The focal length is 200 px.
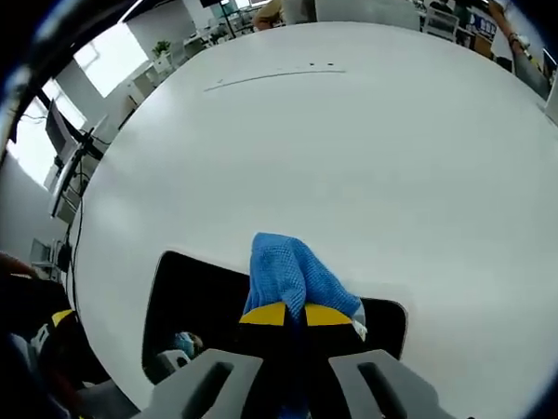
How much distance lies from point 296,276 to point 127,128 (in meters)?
0.655

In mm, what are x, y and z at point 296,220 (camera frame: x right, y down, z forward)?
(14, 9, 160)

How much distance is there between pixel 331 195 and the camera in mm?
163

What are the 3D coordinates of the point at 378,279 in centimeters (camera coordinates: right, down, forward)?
(7.2, 5.1, 12.2)

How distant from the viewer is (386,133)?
17.8 centimetres

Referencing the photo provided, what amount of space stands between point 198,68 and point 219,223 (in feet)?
1.904

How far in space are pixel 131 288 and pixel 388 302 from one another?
267mm

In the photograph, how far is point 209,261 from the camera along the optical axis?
16.2 cm

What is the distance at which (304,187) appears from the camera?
17.2 centimetres

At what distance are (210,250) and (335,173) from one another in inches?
5.23

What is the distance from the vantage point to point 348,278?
0.129 metres

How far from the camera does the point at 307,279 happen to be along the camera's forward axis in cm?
10.9

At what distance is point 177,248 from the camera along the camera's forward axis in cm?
17.9

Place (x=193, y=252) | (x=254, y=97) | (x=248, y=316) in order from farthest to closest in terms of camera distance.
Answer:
(x=254, y=97)
(x=193, y=252)
(x=248, y=316)

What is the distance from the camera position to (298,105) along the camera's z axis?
0.755ft

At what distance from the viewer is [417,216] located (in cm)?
13.4

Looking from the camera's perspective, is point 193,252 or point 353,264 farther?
point 193,252

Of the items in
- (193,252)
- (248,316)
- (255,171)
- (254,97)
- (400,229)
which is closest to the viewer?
(248,316)

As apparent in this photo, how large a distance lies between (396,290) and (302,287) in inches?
2.92

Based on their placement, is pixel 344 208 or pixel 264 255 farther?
pixel 344 208

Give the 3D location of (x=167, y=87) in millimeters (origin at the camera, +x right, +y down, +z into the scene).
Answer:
(-365, -400, 473)

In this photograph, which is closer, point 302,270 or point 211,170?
point 302,270

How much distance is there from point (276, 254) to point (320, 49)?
1.419ft
